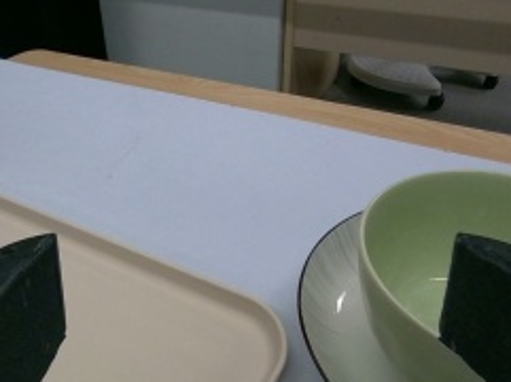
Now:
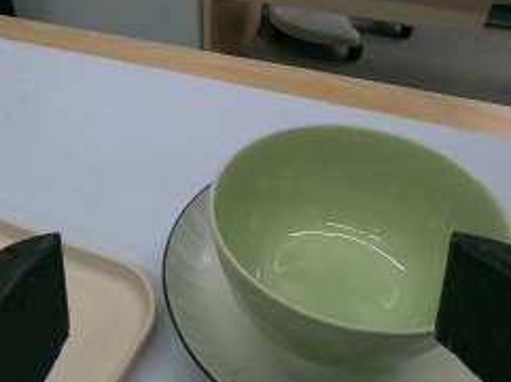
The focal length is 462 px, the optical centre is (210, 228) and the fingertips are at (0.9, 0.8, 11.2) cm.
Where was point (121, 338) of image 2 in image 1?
[253, 374]
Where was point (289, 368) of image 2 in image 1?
out of view
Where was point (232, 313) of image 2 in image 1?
[367, 357]
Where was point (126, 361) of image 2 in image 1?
out of view
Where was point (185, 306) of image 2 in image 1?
[321, 346]
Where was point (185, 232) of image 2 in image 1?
[315, 272]
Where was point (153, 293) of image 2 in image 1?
[285, 331]
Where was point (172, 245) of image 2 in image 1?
[305, 283]
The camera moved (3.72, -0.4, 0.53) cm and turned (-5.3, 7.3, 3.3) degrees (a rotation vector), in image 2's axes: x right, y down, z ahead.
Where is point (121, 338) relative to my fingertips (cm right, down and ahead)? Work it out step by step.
Match in image 1: (253, 374)
Lens distortion: small
Corrected for the turn = (253, 374) rotated by (5.3, -7.3, -3.3) degrees = (201, 327)
Shift in x = 201 - 121 = 80 px
Pixels from centre = 201 - 210 = -9 px
Depth = (focal length * move right - pixels from centre * move ahead) / shift = (462 * 3.72 - (-9) * 0.53) / 80 = (1718.64 - (-4.77)) / 80 = 1723.41 / 80 = 21.5 cm
Right of the camera = (x - centre x) * depth / focal length = (121 - 210) * 21.5 / 462 = -4.1 cm
Down from the camera = (y - centre y) * depth / focal length = (338 - 228) * 21.5 / 462 = 5.1 cm
From the fingertips = (right, down, depth) - fingertips = (-4.1, 5.1, 21.5) - (0.9, 0.8, 11.2) = (-5.0, 4.3, 10.3) cm
Between the fingers? no
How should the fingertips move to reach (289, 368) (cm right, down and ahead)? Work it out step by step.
Match in image 1: out of view, so can't triangulate
Depth by eye ~ 20.4 cm
Right of the camera = (x - centre x) * depth / focal length = (289 - 210) * 20.4 / 462 = 3.5 cm
Down from the camera = (y - centre y) * depth / focal length = (368 - 228) * 20.4 / 462 = 6.2 cm
From the fingertips = (right, down, depth) - fingertips = (3.5, 6.2, 20.4) - (0.9, 0.8, 11.2) = (2.6, 5.4, 9.2) cm
Between the fingers? no
